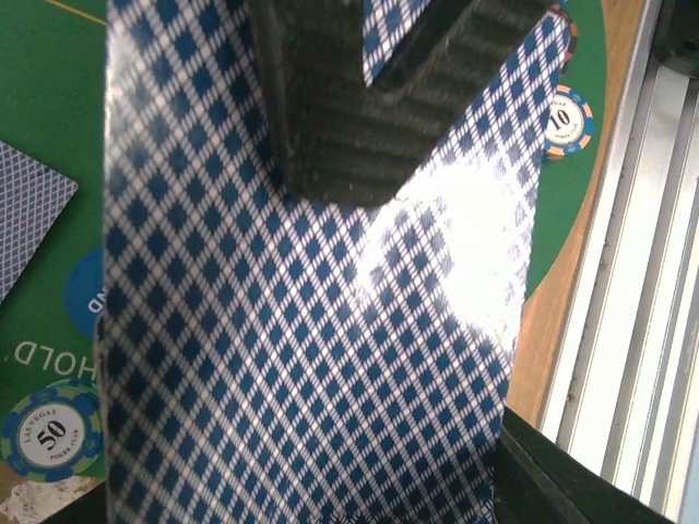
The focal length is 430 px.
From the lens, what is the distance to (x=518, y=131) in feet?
0.206

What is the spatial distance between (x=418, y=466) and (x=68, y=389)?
0.600 ft

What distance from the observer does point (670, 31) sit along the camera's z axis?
0.256 metres

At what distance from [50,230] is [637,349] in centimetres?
31.8

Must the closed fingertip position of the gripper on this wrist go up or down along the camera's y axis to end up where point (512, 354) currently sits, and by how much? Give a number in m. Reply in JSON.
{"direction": "up", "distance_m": 0.020}

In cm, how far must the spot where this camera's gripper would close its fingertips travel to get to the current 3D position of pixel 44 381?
17.7

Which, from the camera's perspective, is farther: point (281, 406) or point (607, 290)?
point (607, 290)

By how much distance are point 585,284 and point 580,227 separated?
33 millimetres

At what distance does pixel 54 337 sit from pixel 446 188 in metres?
0.212

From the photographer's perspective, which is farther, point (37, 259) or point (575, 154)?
point (575, 154)

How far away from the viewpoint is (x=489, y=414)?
6.9cm

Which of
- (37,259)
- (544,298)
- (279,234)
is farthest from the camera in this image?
(544,298)

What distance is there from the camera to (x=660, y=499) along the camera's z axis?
23.1 cm

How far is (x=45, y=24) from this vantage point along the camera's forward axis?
0.708 ft

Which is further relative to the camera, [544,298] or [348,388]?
[544,298]

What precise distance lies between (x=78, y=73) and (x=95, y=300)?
0.382 ft

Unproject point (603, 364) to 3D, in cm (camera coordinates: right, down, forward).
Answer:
(14.3, 5.5, 23.8)

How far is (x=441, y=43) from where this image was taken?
47mm

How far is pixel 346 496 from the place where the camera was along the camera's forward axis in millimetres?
64

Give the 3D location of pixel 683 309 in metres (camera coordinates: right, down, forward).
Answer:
(0.194, 0.025, 0.246)

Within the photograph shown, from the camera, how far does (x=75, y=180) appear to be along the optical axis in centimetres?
21.0

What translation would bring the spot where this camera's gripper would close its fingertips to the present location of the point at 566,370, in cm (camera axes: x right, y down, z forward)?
(11.9, 2.3, 13.9)

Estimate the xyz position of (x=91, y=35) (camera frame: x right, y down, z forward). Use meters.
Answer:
(-0.132, -0.119, 0.218)

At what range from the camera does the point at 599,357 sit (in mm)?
238

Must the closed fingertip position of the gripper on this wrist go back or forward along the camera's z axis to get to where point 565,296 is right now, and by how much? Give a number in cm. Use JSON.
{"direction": "forward", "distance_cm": 14.3}

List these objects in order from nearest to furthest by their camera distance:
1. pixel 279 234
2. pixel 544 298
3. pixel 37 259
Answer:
pixel 279 234, pixel 37 259, pixel 544 298

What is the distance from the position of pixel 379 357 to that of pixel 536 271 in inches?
7.87
